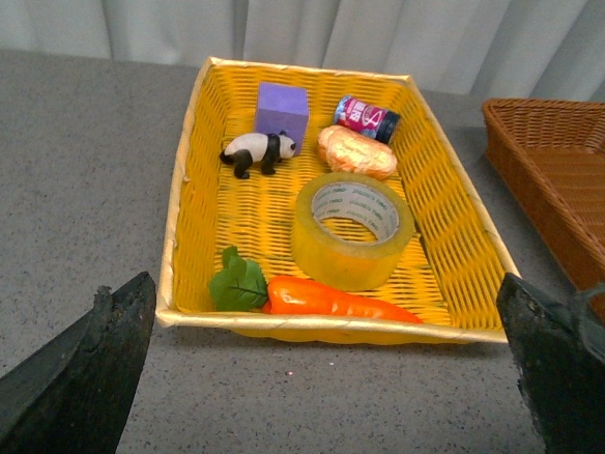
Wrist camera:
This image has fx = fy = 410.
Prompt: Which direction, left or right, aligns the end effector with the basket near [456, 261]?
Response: Right

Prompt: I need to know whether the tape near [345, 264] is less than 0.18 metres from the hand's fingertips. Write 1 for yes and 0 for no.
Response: 0

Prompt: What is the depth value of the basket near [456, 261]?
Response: 0.400 metres

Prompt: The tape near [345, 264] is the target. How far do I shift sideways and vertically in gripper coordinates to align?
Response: Right 0.043 metres and down 0.151 metres

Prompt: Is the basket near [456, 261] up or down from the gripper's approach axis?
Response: Down

